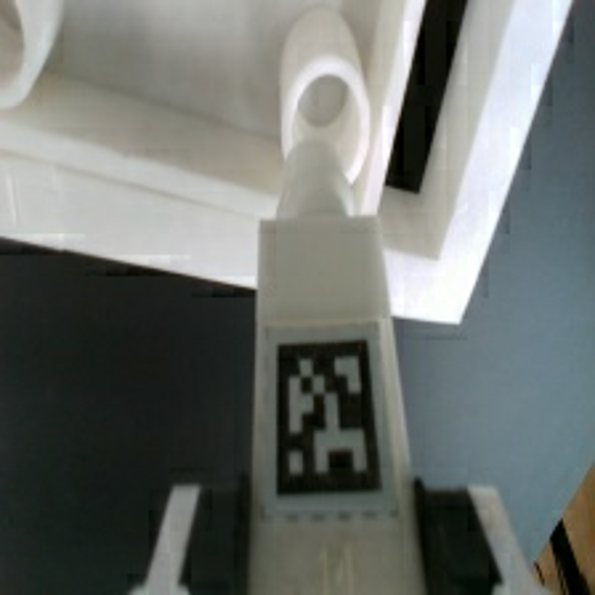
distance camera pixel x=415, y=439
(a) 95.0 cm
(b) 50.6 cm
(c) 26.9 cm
c
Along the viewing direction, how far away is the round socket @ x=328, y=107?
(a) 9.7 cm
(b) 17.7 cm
b
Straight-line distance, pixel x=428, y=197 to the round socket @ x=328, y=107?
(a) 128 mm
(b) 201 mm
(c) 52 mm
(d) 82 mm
c
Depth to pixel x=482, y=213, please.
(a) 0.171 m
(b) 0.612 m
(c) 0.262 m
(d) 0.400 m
a
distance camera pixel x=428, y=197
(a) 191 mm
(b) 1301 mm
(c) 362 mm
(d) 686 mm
a
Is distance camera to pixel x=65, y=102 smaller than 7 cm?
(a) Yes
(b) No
b
